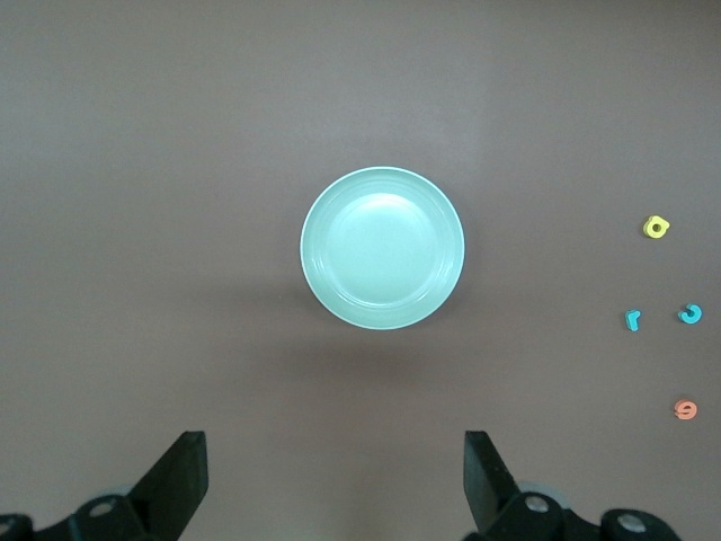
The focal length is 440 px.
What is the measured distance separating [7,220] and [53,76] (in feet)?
0.617

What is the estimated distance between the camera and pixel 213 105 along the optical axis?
0.522 m

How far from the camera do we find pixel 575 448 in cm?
59.5

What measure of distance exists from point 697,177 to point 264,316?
570mm

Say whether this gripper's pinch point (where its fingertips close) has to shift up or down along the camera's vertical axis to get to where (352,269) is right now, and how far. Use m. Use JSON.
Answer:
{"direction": "up", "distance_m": 0.069}

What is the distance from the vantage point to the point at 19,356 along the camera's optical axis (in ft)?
1.886

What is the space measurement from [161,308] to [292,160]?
255 mm

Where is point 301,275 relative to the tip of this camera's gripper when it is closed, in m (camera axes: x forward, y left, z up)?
(0.392, 0.069, 0.062)

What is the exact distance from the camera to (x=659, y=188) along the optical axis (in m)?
0.537

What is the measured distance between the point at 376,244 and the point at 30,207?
43.6cm

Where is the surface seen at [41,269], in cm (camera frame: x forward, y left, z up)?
(55.5, 41.5, 0.7)

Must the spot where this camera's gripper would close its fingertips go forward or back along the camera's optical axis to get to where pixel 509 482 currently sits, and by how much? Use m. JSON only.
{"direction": "back", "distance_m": 0.049}

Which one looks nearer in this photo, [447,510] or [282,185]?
[282,185]

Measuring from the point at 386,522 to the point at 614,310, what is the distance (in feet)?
1.395

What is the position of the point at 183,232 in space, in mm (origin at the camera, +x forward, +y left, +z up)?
(548, 228, 54)

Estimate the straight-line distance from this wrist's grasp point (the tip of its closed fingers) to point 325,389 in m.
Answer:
0.428

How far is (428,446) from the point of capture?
0.595m

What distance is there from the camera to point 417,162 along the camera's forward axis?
1.749 ft

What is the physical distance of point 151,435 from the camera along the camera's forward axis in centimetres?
59.3

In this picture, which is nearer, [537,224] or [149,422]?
[537,224]

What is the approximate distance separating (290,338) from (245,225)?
155 millimetres

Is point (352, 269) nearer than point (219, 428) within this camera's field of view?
Yes

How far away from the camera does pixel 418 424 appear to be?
589 millimetres

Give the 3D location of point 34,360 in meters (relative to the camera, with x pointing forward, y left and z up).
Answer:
(0.576, 0.439, -0.113)

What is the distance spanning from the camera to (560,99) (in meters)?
0.520
